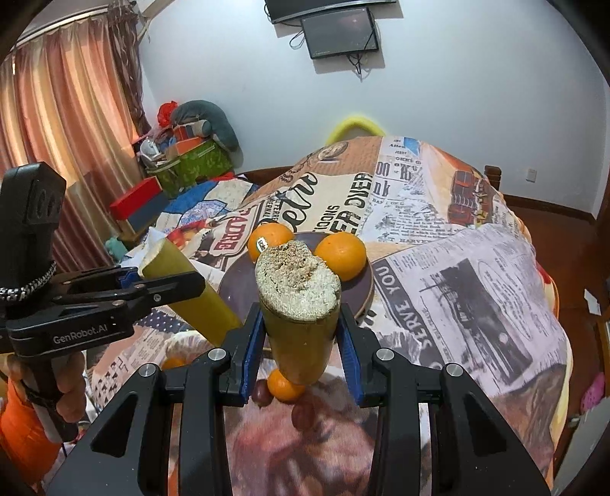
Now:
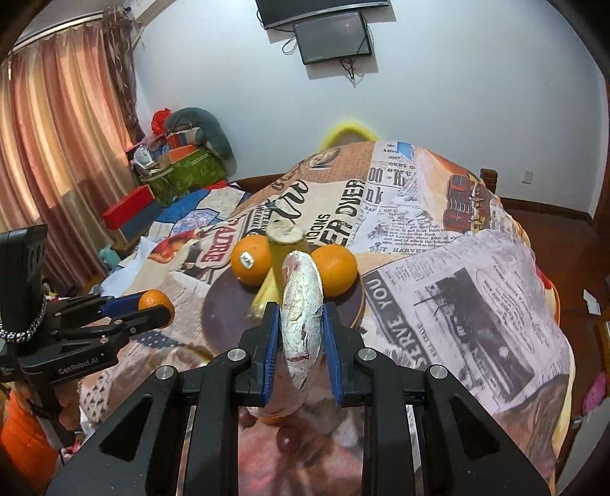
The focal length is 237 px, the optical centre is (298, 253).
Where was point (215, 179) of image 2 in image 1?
[222, 171]
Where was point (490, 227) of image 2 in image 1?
[492, 222]
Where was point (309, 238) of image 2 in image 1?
[320, 228]
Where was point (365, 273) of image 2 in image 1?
[374, 261]
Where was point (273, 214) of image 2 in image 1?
[284, 204]
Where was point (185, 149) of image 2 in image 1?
[192, 141]
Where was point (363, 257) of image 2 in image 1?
[372, 246]
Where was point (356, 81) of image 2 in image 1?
[363, 76]
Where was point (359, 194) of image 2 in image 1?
[367, 186]
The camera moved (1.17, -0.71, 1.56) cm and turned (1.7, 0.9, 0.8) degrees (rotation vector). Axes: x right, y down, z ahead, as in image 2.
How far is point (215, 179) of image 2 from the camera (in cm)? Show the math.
In image 1: (222, 171)
Lens distortion: too large to triangulate
Depth by eye ~ 166.8 cm
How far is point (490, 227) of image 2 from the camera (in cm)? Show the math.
In image 1: (492, 222)
Lens distortion: too large to triangulate
Depth by eye ~ 32.0 cm
